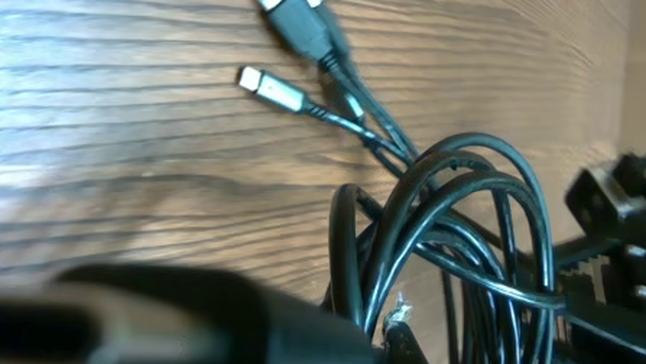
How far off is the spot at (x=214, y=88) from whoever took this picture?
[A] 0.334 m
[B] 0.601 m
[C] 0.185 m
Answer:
C
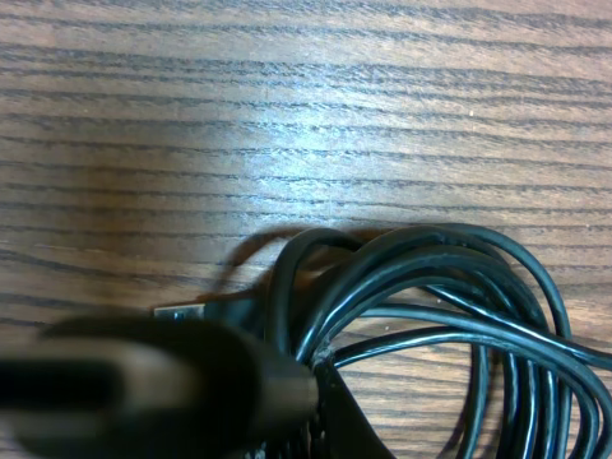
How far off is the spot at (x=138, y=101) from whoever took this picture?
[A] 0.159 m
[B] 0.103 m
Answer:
B
